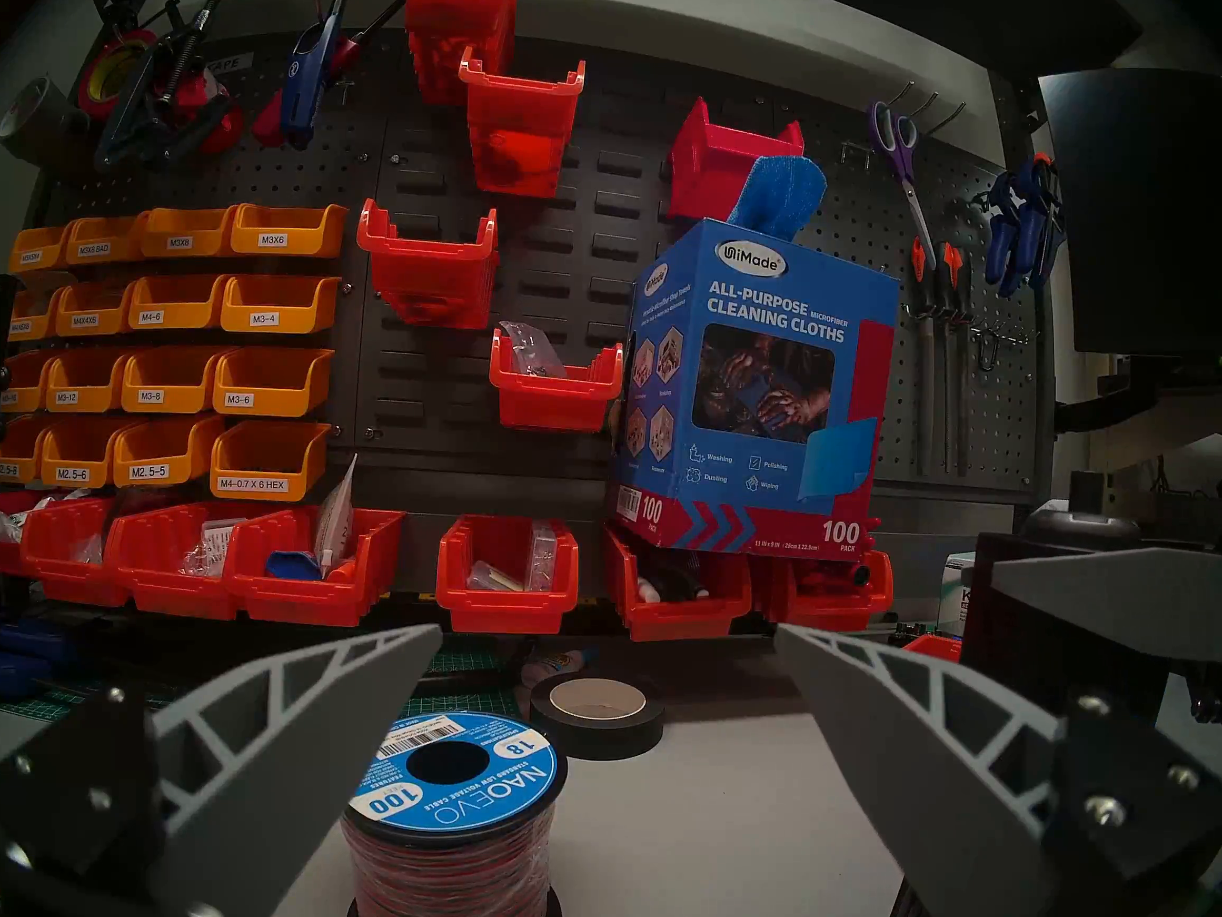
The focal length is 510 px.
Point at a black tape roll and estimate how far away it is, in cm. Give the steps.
Pixel: (595, 719)
Opposite edges: (530, 713), (662, 722)
Size in the image = √((662 − 530)² + (722 − 713)²) = 132 px
Physical size ≈ 10.2 cm
Distance from the camera = focal length × physical size ÷ size in the image = 510 × 10.2 ÷ 132 = 39.4 cm
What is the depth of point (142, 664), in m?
0.389
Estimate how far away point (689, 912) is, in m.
0.226
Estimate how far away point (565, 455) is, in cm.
56.7
